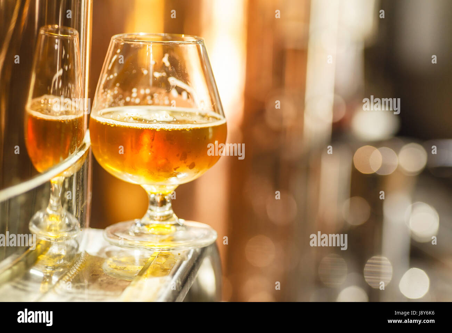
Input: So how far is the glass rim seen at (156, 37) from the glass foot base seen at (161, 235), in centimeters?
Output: Around 11.5 centimeters.
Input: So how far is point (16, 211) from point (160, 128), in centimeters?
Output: Around 9.7 centimeters.
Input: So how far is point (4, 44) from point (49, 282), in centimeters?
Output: Around 11.6 centimeters.
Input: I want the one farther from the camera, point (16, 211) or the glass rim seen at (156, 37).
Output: It's the glass rim seen at (156, 37).
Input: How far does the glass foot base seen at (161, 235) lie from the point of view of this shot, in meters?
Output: That's 0.441 meters.
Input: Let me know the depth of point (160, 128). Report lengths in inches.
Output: The depth is 16.8 inches.
